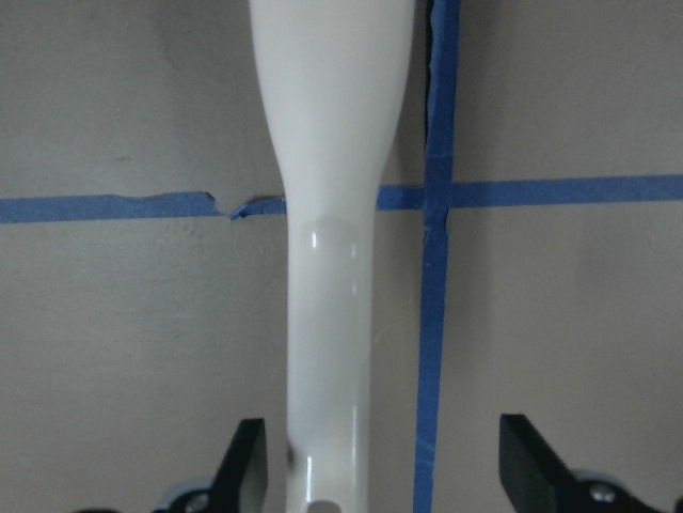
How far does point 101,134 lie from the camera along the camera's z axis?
177mm

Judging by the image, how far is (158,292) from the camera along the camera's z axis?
0.207 metres

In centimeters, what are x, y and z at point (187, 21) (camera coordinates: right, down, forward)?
(-5.0, -7.6, 16.0)

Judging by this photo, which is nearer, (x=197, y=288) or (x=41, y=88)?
(x=41, y=88)

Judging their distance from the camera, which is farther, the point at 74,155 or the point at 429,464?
the point at 429,464

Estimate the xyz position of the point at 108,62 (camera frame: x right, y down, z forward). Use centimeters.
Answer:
(-7.9, -6.6, 16.6)

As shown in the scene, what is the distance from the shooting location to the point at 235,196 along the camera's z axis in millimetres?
187

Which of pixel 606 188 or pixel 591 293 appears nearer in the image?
pixel 606 188

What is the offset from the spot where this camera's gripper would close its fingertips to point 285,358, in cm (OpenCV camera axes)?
(-3.8, -1.3, 6.0)

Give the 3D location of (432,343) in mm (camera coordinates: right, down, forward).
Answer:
(39, 37, 214)

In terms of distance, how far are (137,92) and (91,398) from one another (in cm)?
14.7

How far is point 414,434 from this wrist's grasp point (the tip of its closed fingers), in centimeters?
8.6

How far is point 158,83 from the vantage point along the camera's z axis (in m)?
0.169

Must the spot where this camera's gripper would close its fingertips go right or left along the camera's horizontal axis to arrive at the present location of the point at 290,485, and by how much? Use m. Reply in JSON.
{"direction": "left", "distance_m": 0.027}

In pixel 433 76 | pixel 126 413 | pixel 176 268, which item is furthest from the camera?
pixel 126 413

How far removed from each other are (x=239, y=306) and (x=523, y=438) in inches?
4.77

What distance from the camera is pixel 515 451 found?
0.472 ft

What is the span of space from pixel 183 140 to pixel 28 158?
2.32 inches

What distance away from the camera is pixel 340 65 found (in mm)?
115

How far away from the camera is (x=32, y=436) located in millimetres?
247

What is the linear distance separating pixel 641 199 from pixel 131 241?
0.195m

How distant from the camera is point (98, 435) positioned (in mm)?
245

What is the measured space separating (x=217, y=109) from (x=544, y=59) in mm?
111

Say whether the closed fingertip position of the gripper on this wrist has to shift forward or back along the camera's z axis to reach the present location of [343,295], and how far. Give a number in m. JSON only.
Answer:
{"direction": "back", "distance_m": 0.026}

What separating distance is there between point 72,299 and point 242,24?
13.4cm

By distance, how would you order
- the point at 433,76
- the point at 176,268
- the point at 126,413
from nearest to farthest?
the point at 433,76, the point at 176,268, the point at 126,413

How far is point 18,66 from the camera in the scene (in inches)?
6.58
